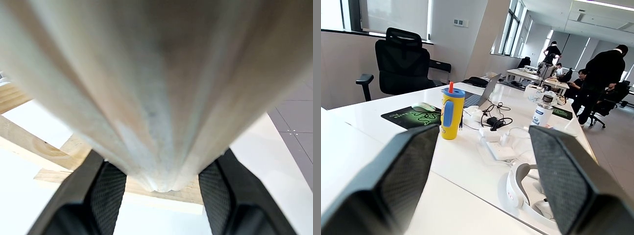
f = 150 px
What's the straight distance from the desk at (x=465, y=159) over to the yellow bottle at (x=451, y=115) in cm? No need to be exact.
17

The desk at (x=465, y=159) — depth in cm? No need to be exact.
55

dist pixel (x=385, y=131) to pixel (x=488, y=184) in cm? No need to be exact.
45

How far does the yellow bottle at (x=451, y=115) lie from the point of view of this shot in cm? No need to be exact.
56

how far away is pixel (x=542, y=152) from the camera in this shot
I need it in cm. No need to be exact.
8

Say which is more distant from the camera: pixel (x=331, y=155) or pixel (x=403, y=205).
pixel (x=331, y=155)

